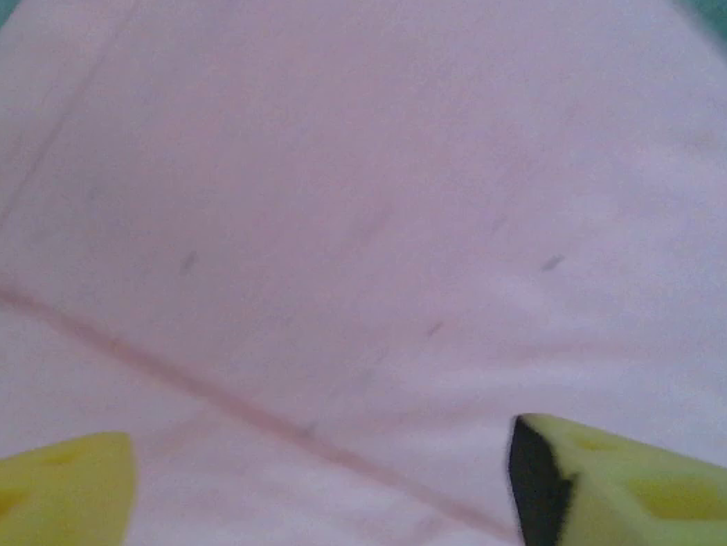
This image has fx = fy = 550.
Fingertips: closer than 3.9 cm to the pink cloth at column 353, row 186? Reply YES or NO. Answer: NO
